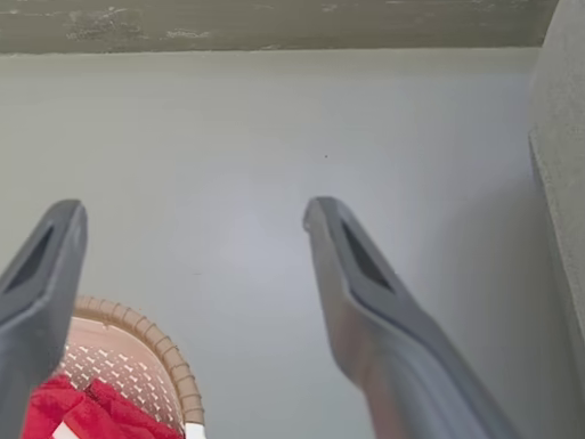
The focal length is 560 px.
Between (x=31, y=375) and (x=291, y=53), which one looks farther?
(x=291, y=53)

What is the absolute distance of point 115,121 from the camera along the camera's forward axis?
51.7cm

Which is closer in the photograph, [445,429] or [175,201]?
[445,429]

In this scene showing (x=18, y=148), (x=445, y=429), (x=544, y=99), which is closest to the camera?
(x=445, y=429)

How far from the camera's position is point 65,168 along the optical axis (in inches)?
19.17

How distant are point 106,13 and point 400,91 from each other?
0.30m

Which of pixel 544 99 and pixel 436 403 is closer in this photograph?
pixel 436 403

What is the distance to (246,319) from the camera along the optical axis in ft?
1.37

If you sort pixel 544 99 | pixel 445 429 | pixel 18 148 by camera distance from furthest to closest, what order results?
1. pixel 18 148
2. pixel 544 99
3. pixel 445 429

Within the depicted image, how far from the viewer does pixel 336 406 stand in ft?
1.28

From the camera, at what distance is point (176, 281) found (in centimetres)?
43.3

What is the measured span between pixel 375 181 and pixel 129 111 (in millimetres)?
239

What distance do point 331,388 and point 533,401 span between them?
12.4 centimetres

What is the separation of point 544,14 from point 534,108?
0.692 ft

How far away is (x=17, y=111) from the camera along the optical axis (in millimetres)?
523

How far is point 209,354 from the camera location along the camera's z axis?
404mm

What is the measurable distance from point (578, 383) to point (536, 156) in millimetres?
147

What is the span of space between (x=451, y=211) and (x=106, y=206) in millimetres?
280

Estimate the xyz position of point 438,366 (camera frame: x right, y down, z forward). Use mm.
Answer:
(17, 18, 74)

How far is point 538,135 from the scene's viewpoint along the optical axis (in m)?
0.37

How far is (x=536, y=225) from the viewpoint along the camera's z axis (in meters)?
0.47

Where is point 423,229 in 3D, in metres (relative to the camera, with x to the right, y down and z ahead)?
(0.099, 0.007, 0.462)

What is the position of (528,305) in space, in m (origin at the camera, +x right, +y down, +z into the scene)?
(0.160, 0.058, 0.432)
